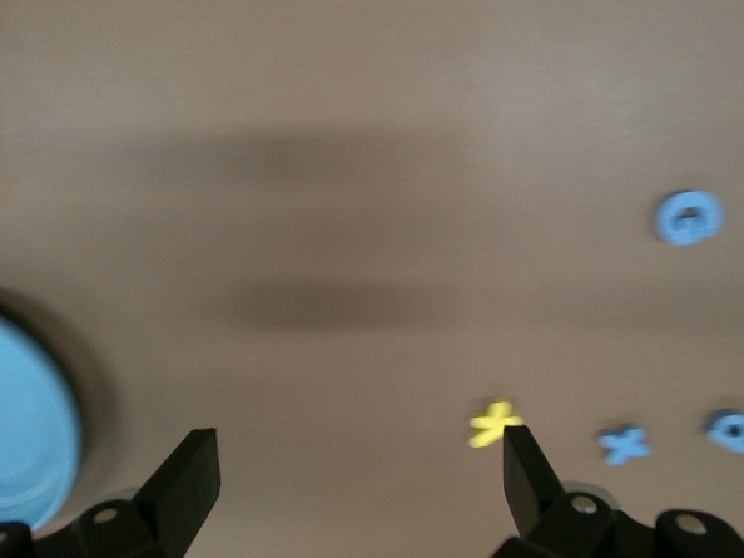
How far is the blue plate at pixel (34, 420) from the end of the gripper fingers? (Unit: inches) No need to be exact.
~12 inches
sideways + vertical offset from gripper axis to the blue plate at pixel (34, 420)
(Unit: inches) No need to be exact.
left by 10 inches / down by 3 inches
